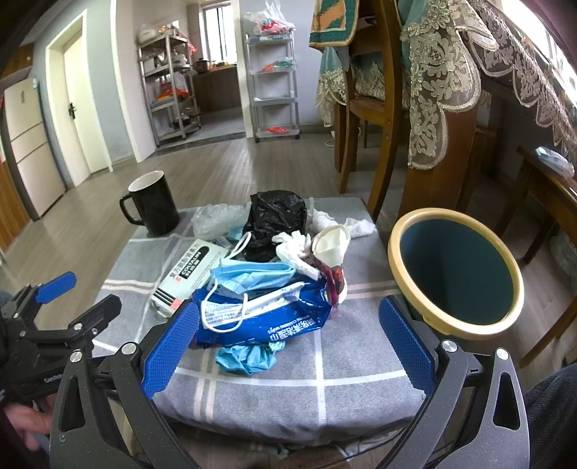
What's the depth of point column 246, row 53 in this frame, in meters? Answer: 1.189m
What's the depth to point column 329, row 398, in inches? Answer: 7.2in
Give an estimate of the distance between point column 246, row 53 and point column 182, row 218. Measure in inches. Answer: 59.5in
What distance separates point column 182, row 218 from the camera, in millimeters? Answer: 445mm
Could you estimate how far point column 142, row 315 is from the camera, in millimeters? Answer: 264mm
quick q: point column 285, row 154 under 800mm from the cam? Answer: No
